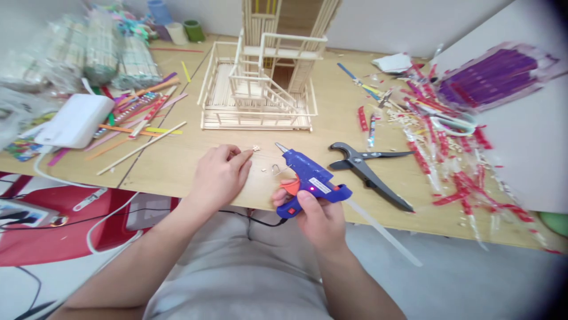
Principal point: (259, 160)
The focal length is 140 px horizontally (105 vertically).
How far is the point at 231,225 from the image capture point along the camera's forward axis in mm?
354

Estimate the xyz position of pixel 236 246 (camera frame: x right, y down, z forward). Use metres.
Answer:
(-0.053, 0.270, 0.327)

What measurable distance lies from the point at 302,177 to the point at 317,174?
0.019 meters

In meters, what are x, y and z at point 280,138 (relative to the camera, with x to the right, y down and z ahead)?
(0.044, -0.059, 0.293)

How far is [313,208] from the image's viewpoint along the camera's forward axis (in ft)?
0.532

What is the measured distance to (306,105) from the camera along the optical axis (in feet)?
1.061

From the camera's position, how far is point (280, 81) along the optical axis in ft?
1.163

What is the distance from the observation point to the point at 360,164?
0.857ft

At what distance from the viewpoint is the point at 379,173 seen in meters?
0.271

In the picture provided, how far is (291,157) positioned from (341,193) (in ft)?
0.264

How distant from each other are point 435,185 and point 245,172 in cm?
36.5

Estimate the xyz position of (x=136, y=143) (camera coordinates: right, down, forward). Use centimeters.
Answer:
(-23.9, -4.0, 27.0)

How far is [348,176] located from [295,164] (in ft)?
0.521

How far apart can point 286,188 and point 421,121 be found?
1.335 feet

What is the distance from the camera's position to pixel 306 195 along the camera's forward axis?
0.560ft

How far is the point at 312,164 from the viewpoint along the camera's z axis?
0.571 ft

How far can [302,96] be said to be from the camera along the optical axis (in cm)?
33.9

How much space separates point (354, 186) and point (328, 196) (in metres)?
0.137
